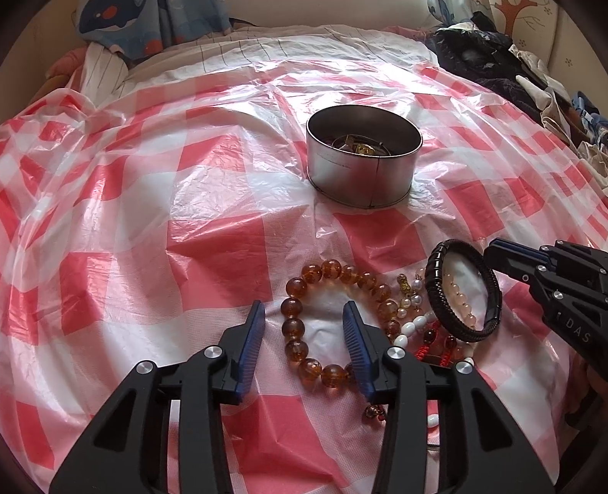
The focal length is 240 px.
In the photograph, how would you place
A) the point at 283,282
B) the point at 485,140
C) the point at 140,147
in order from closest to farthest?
1. the point at 283,282
2. the point at 140,147
3. the point at 485,140

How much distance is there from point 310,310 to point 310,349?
0.069 feet

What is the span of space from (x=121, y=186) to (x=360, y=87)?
35.3 centimetres

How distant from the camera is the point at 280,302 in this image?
0.121m

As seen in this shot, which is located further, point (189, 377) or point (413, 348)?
point (413, 348)

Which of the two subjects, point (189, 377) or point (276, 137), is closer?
point (189, 377)

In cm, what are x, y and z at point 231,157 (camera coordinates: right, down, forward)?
(-5.9, -7.3, 17.8)

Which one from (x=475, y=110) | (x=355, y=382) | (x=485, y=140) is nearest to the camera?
(x=355, y=382)

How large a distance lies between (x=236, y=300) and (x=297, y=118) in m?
0.213

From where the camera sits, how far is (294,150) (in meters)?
0.209

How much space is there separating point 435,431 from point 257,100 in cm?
33.7

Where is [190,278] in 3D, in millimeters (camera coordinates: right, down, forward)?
(-57, 16, 109)

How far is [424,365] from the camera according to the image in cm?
7.0

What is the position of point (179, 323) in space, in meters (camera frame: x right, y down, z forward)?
(-0.062, 0.038, 0.102)

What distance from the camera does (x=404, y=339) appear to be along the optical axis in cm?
11.4

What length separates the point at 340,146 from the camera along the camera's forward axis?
20.7 centimetres

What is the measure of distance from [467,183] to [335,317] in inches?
7.28

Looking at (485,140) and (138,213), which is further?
(485,140)

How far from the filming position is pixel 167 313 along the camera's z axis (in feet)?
0.344

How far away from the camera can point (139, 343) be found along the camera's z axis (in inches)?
3.70

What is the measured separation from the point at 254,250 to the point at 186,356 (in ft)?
0.224

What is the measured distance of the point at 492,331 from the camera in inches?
4.27

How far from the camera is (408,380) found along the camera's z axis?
0.062 m
